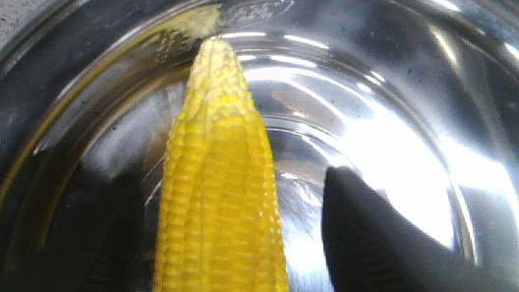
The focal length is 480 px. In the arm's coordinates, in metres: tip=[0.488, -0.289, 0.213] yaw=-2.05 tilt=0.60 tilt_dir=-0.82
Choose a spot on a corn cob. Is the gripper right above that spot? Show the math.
Corn cob: pixel (220, 273)
Spot straight below the gripper: (204, 194)
Error right in the image ≈ 0.006 m
Error up in the image ≈ -0.024 m
Image right, in the arm's axes = (cos(yaw), sin(yaw)) = (cos(-2.05), sin(-2.05)) = (-0.461, -0.887)
Image up, in the arm's axes = (-sin(yaw), cos(yaw)) = (0.887, -0.461)
Move = error right · image right + error up · image up = 0.006 · (-0.461, -0.887) + (-0.024) · (0.887, -0.461) = (-0.024, 0.006) m
New position = tip + move = (0.488, -0.289) + (-0.024, 0.006) = (0.464, -0.283) m
Length of the move = √((-0.024)² + 0.006²) = 0.025 m
Lined up (within 0.02 m)? 0.025 ≥ 0.02, so no
